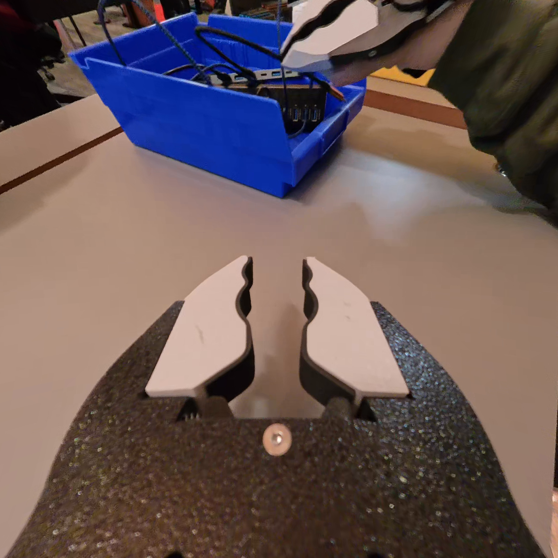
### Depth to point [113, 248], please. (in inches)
Approximately 9.6 in.

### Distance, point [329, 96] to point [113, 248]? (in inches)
Approximately 13.6 in.

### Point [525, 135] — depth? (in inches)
Approximately 8.2 in.

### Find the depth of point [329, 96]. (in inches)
Approximately 13.1 in.

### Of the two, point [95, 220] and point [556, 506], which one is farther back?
Point [95, 220].

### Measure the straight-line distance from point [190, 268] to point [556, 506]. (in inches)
Approximately 12.4 in.

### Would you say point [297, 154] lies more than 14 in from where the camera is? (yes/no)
No.

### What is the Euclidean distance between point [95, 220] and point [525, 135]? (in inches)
Approximately 17.2 in.

